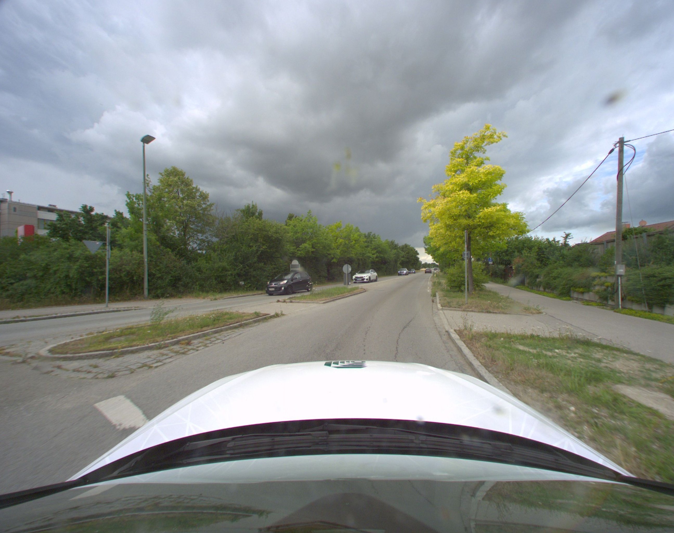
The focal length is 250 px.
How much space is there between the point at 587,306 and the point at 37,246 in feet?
83.9

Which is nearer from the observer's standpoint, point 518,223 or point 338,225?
point 518,223

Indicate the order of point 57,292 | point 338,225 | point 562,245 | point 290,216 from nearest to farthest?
1. point 57,292
2. point 562,245
3. point 290,216
4. point 338,225

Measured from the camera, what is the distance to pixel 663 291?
813 centimetres

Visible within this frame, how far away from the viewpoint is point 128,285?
12959 mm

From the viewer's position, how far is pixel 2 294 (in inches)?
401

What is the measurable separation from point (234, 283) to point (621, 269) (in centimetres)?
2035

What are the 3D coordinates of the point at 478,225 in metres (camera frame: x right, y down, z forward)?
(5.25, -1.50, 9.67)

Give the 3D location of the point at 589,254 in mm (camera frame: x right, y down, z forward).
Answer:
(14317, -581, 14570)

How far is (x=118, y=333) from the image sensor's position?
215 inches

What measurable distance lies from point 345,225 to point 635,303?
1083 inches

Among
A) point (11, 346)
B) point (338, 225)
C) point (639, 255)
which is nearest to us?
point (11, 346)

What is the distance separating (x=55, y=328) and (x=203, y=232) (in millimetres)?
15423

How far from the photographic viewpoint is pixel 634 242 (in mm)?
11698

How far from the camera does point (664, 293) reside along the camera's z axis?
803cm

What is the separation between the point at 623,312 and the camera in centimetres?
846

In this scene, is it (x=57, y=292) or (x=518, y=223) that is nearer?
(x=518, y=223)

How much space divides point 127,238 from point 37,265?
340 centimetres

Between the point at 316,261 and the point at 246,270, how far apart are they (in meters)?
10.6

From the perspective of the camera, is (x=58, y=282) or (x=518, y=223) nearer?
(x=518, y=223)

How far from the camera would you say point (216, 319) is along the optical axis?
6.66 metres

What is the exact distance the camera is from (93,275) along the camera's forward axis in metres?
11.7

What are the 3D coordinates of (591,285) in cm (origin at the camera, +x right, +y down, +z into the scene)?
(1228, 100, 1237)
